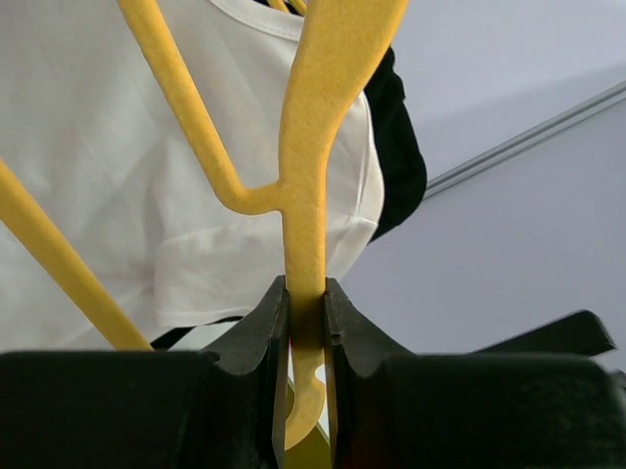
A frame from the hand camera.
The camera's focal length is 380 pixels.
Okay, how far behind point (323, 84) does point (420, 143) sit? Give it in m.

approximately 0.654 metres

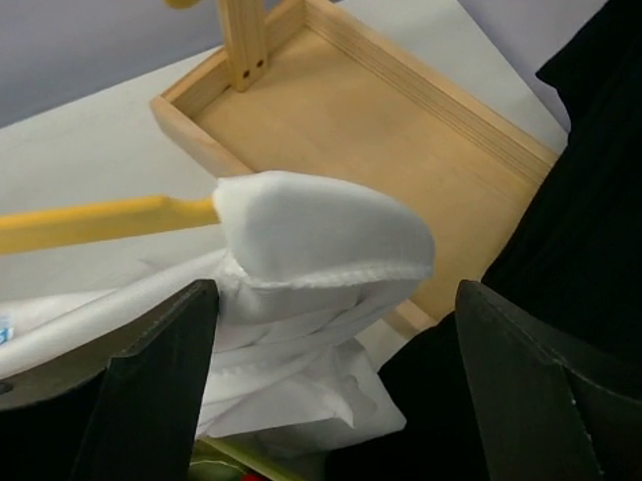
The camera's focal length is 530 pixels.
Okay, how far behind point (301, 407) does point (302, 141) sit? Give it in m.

approximately 0.371 metres

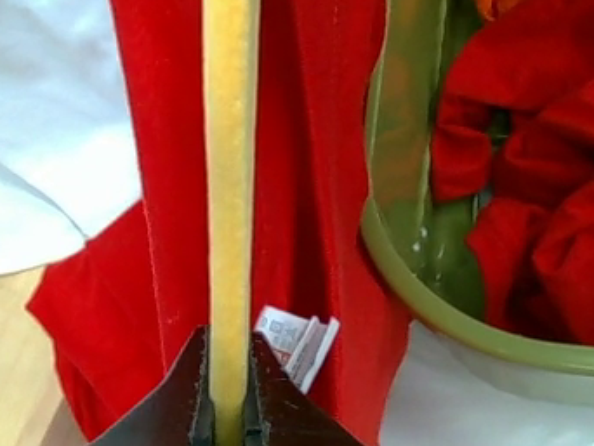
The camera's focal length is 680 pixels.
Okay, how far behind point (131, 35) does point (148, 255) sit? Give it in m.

approximately 0.220 metres

